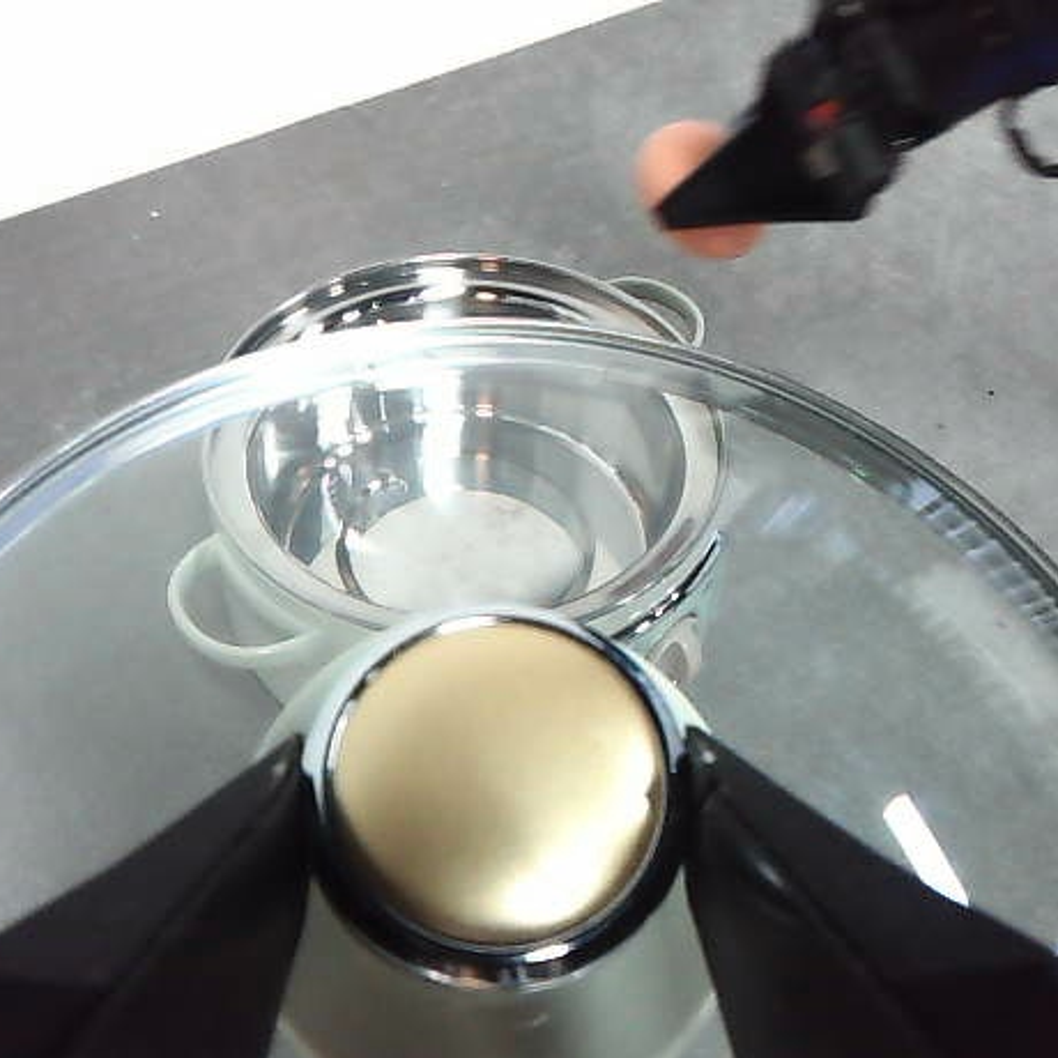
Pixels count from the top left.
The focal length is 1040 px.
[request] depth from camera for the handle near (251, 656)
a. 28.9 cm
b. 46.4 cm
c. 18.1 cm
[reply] b
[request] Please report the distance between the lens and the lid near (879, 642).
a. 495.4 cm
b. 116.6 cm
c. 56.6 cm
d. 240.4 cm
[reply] c
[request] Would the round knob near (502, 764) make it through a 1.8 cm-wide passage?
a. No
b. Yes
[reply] a
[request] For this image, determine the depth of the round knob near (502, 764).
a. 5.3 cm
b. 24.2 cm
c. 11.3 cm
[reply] c
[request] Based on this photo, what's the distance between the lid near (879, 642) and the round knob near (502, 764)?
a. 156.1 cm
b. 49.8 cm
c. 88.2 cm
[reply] b
